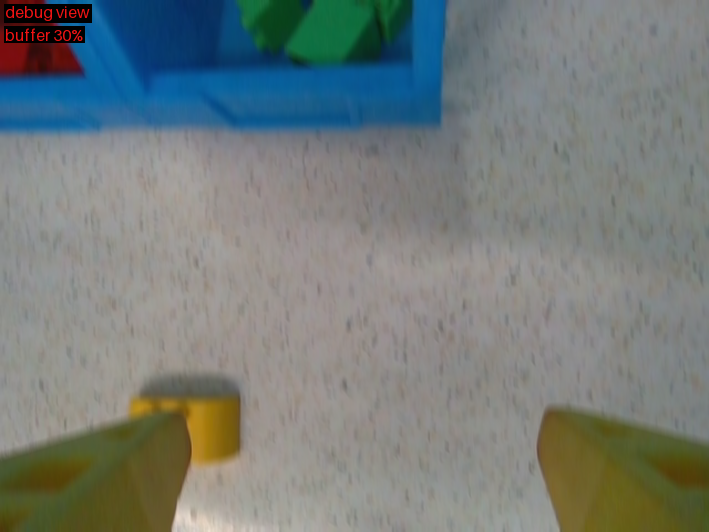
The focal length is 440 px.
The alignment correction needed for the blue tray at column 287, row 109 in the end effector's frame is 36 mm to the left and 49 mm up.
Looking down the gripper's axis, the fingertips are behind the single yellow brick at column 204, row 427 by 95 mm.
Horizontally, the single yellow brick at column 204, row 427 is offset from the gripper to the left.
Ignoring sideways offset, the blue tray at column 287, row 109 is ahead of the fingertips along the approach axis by 156 mm.
